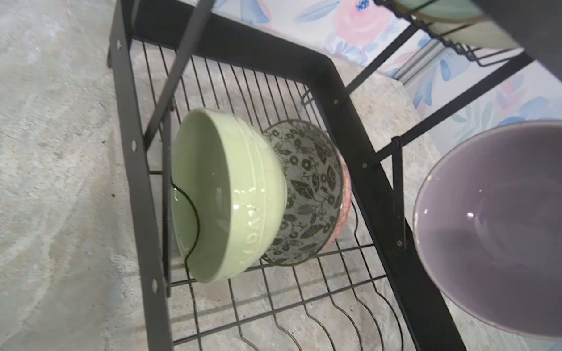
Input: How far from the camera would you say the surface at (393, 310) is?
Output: About 36.2 cm
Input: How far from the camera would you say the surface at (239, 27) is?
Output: About 34.6 cm
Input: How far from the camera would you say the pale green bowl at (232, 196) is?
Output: About 16.2 cm
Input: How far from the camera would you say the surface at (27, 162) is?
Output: About 21.2 cm
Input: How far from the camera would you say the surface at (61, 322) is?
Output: About 17.7 cm
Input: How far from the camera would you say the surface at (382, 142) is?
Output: About 57.1 cm
